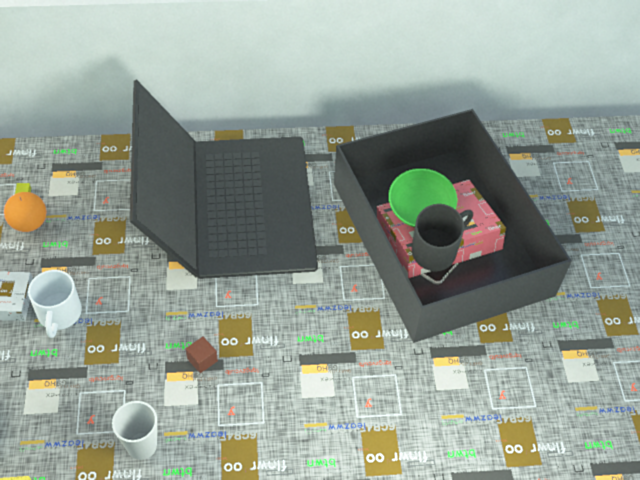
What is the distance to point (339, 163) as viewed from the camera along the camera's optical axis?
1.82 metres

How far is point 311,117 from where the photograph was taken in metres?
2.07

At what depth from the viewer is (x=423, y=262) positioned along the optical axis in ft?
5.46

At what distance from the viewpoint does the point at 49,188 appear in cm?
187.3

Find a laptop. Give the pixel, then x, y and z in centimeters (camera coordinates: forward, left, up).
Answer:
(220, 197), at (185.8, 20.1, 8.6)

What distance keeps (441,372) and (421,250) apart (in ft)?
0.74

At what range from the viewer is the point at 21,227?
176.6cm

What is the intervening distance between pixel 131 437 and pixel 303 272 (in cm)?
44.9

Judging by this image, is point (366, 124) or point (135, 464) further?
point (366, 124)

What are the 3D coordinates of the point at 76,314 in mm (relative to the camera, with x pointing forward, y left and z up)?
(1684, 445, -136)

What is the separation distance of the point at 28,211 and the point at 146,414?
49.6 centimetres

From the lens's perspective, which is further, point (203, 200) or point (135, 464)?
point (203, 200)

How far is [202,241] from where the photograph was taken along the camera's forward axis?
1.79 m

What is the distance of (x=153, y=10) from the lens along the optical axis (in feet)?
5.87

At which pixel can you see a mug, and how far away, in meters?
(53,294), 1.721 meters

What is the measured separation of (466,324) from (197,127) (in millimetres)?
767

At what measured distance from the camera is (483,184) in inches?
75.44

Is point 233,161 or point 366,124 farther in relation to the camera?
point 366,124

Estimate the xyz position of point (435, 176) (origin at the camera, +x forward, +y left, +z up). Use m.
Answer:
(1.780, -0.223, 0.123)
